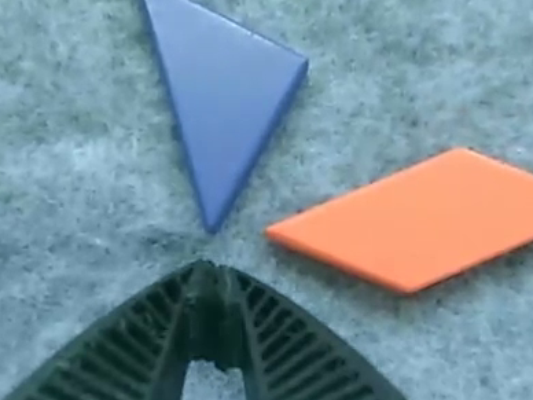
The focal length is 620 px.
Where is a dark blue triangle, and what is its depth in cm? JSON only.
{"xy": [221, 95], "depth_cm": 14.9}
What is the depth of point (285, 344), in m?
0.10
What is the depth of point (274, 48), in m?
0.15
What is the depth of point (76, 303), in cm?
14.5
